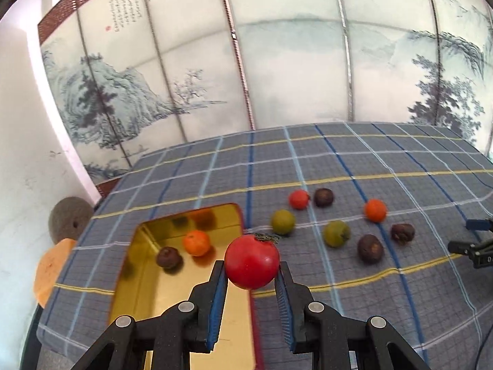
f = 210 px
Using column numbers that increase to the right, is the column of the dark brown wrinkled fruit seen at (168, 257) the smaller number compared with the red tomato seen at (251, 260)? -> yes
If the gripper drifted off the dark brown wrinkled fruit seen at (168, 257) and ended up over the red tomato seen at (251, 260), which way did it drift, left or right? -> right
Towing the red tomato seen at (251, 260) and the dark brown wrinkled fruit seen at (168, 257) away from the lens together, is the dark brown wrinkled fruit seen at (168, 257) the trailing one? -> no
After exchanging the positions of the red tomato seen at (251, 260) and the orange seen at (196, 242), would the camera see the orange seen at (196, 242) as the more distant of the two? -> no
